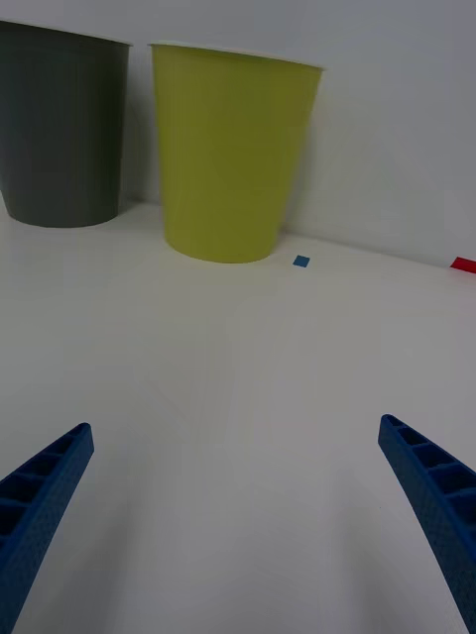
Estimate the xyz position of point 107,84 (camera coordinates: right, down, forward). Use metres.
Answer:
(-0.160, -0.290, 0.477)

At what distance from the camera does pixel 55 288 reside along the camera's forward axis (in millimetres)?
398

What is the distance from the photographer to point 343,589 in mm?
191

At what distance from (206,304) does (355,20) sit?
15.80 inches

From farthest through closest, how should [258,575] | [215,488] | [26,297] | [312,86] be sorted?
1. [312,86]
2. [26,297]
3. [215,488]
4. [258,575]

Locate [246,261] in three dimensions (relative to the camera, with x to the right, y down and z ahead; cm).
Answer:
(1.3, -7.5, 51.4)

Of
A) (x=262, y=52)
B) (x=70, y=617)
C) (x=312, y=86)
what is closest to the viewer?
(x=70, y=617)

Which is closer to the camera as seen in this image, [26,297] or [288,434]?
[288,434]

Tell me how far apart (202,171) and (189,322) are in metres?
0.183

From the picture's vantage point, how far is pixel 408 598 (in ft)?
0.627

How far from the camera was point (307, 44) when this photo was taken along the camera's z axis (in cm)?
50.2

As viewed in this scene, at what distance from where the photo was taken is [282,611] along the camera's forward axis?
0.179 m

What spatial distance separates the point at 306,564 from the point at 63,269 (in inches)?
14.84

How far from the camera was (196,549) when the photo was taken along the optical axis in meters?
0.199

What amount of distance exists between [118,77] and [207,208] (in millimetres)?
213

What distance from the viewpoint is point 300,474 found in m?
0.245

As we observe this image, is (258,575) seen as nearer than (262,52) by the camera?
Yes

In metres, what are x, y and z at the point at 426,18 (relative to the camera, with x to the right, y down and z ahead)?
(0.224, -0.354, 0.455)

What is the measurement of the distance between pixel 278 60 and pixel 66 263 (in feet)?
1.022

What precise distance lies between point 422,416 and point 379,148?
0.399 meters

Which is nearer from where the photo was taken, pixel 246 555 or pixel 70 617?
pixel 70 617

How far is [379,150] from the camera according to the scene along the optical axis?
1.781 ft

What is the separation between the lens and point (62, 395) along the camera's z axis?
275mm
